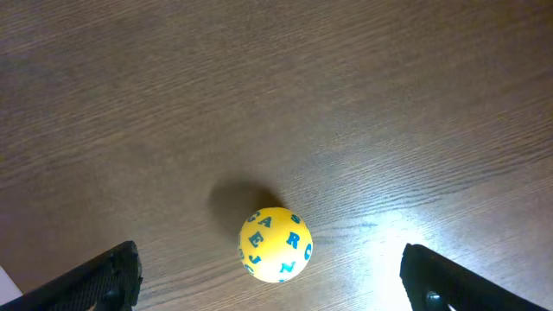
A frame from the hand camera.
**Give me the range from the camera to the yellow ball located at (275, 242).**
Roughly 22.7 centimeters.

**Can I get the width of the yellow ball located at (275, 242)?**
About 6.3 centimeters, judging by the image.

